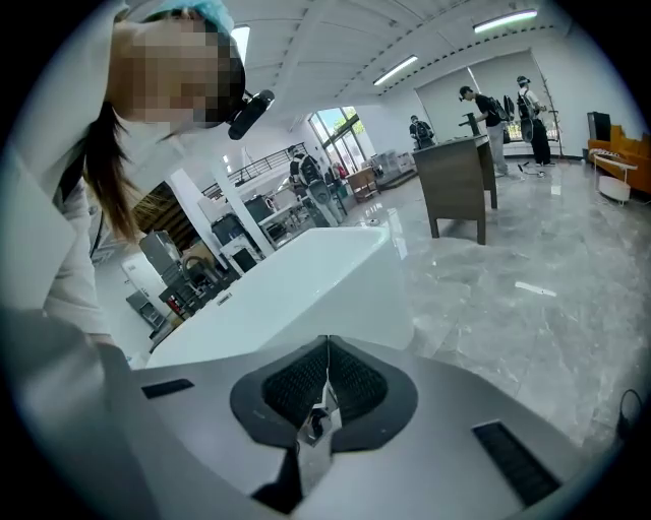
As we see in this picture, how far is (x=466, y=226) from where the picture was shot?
113.8 cm

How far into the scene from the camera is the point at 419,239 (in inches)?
53.66

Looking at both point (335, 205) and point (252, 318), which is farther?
point (335, 205)

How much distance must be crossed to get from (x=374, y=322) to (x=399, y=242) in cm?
122.6

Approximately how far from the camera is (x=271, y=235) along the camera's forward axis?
10.400 ft

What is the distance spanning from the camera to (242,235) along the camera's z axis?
7.903 ft

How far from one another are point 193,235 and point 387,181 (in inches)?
220.49

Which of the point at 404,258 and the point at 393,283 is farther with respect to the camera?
the point at 404,258

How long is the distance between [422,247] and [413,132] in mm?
4049

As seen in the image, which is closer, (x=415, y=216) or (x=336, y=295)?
(x=336, y=295)

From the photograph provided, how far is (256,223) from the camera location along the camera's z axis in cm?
293.7

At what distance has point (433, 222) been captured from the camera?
1.169m

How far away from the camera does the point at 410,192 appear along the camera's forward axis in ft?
9.236

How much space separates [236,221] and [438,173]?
11.129 feet

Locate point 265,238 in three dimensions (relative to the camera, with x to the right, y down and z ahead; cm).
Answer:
(-128.9, -45.6, 297.8)

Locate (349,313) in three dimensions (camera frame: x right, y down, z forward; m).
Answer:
(0.055, 0.146, 0.411)

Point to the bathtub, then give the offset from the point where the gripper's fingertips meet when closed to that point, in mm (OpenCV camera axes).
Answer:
(296, 285), offset (-204, 110, 861)

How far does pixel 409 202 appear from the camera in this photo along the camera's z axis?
7.687ft
